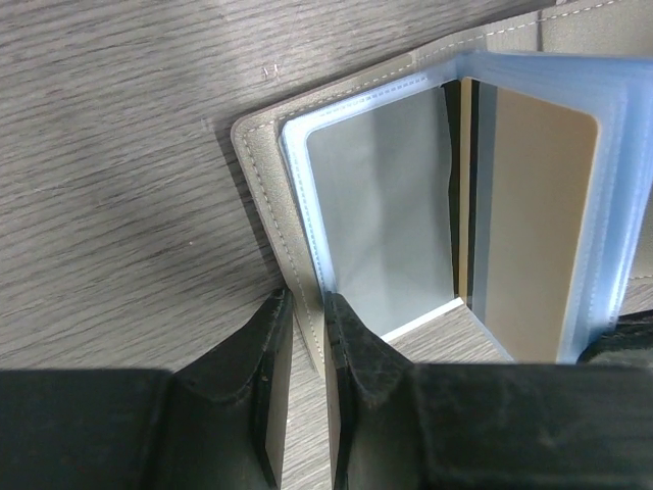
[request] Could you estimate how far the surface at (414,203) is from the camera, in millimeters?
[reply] The surface at (414,203) sits about 152 mm away.
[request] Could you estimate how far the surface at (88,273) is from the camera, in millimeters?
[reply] It's roughly 120 mm from the lens.
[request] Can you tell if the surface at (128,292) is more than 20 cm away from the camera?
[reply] no
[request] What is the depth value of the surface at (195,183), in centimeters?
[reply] I'd estimate 12.3 cm.
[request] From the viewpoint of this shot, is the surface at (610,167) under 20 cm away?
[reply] yes
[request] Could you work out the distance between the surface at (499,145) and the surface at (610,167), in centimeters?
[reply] Close to 3.8 cm.
